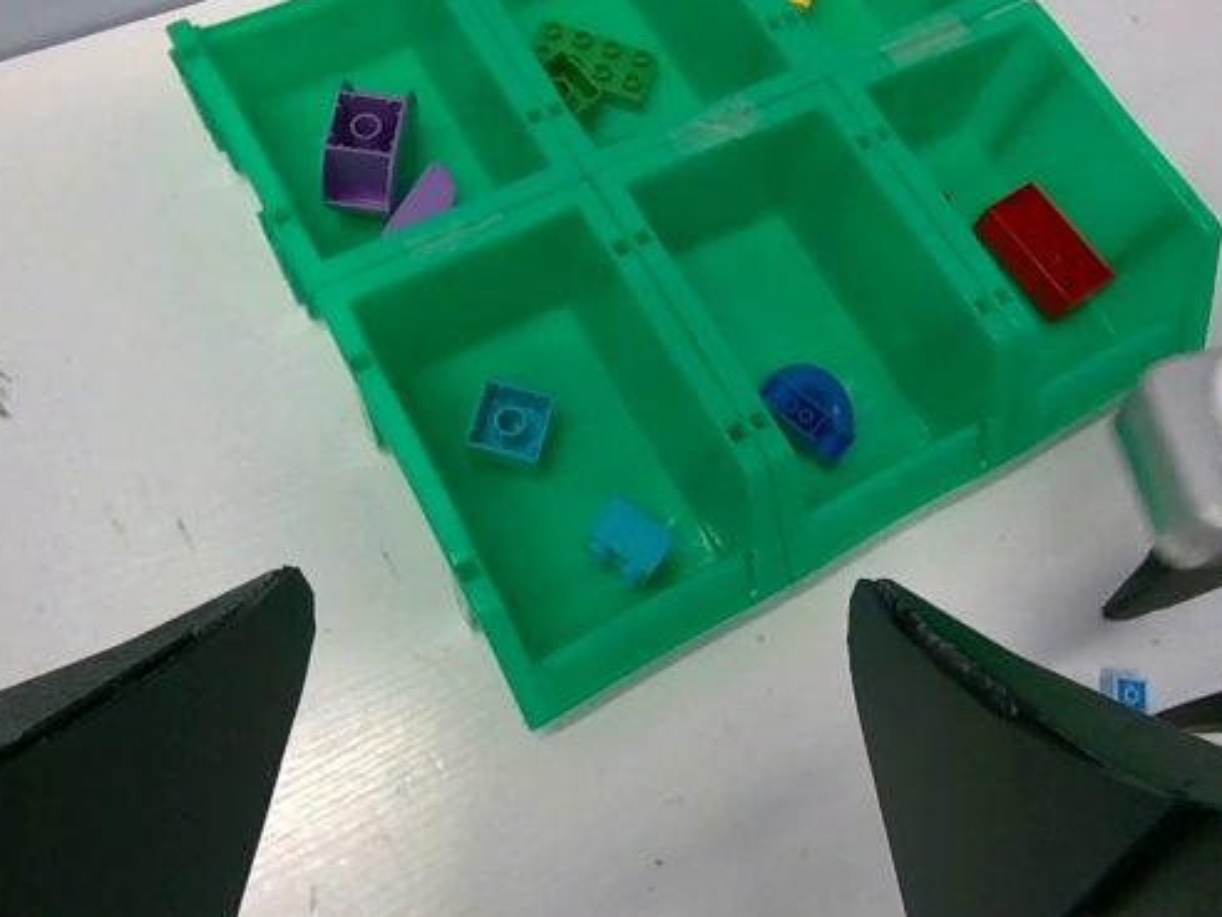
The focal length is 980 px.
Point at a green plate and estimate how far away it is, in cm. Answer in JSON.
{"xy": [597, 63], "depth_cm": 49.4}
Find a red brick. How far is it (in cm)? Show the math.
Pixel: (1041, 247)
Opposite edges: (1000, 200), (1084, 301)
Size in pixels = sqrt((1084 - 1000)**2 + (301 - 200)**2) = 131 px
Real size ~ 6.5 cm
Depth = focal length * real size / size in pixels = 980 * 6.5 / 131 = 48.6 cm
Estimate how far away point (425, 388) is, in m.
0.440
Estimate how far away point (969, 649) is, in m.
0.109
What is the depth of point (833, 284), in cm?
47.8
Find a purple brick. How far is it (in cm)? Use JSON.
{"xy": [363, 145], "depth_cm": 43.7}
